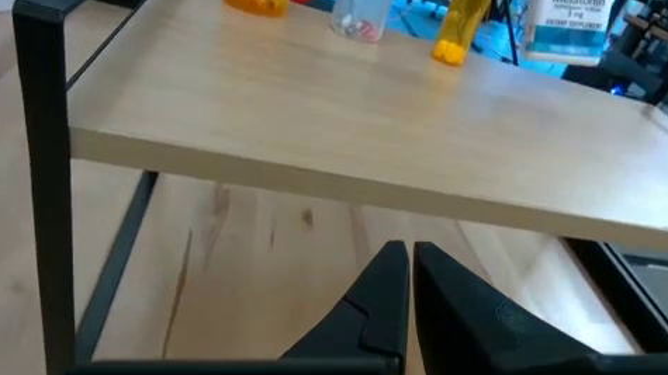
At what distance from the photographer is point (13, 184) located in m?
0.315

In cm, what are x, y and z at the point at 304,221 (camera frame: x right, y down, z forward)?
(-2.2, 2.6, 36.2)

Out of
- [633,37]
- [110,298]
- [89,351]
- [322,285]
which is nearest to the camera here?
[89,351]

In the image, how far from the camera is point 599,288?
0.390m

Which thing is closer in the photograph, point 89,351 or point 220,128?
point 220,128

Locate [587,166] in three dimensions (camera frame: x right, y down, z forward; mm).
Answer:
(130, -11, 226)

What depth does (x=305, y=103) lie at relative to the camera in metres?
0.195

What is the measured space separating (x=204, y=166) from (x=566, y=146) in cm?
19.0

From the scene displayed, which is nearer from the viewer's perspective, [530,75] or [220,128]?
[220,128]

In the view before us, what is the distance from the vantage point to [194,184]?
364mm

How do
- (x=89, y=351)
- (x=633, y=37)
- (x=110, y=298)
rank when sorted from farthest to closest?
1. (x=633, y=37)
2. (x=110, y=298)
3. (x=89, y=351)

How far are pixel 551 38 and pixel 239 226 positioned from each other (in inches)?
9.79

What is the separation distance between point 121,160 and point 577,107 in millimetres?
289

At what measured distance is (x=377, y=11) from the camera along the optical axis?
0.914 feet

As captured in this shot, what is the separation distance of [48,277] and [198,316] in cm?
11.0

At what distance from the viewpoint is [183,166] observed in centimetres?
15.0

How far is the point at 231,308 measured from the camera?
10.96 inches

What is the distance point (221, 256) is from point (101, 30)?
0.367 meters

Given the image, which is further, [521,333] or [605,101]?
[605,101]

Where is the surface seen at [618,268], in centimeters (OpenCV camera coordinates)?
(25.4, 7.3, 38.7)

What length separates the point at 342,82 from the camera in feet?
0.735

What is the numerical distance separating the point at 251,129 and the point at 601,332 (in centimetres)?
32.7

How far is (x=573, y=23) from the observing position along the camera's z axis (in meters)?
0.279
